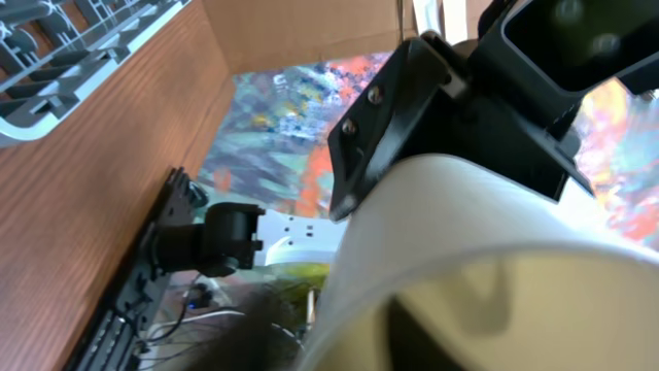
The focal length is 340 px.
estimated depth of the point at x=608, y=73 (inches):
4.9
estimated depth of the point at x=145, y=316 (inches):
15.8
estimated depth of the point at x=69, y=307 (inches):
13.4
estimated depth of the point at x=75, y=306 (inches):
13.6
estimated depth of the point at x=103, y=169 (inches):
16.0
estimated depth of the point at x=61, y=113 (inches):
9.9
